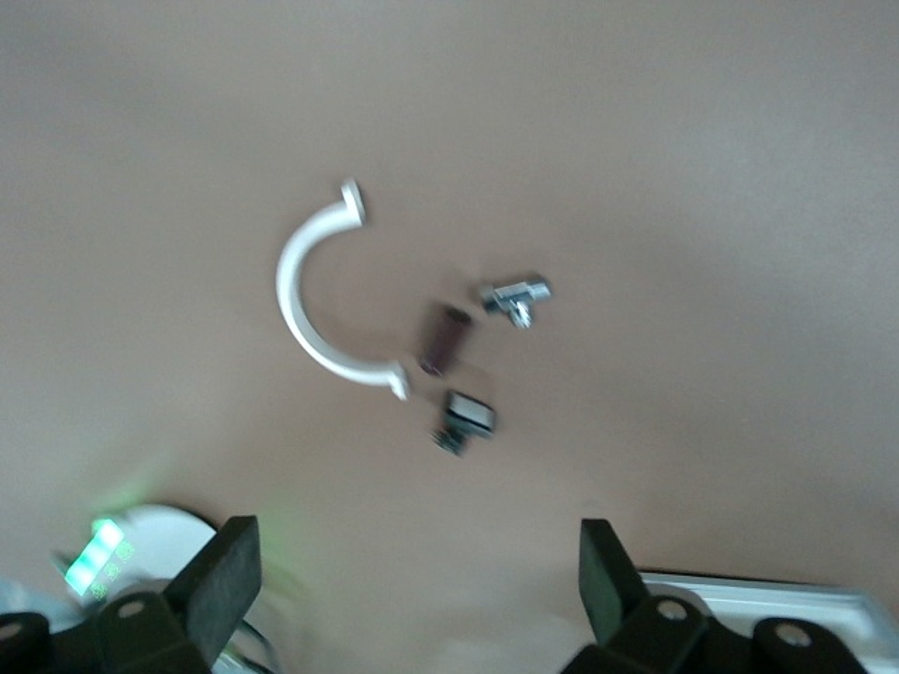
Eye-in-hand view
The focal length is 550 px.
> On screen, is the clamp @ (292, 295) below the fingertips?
No.
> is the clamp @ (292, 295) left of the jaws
Yes.
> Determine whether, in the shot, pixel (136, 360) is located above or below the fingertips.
Above.
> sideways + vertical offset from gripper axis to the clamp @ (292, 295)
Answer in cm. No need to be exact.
14 to the left, then 8 up
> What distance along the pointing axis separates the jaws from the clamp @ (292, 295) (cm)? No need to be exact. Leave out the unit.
34
